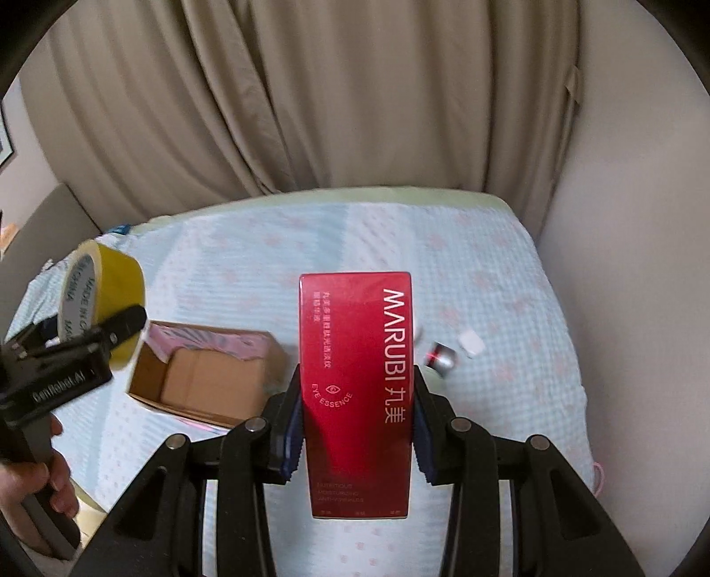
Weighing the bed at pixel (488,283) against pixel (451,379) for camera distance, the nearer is pixel (451,379).
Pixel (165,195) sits 34.3 in from the camera.
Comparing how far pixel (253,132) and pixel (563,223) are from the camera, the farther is pixel (253,132).
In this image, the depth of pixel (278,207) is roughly 30.3 in.
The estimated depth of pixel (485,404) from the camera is 16.0 in.
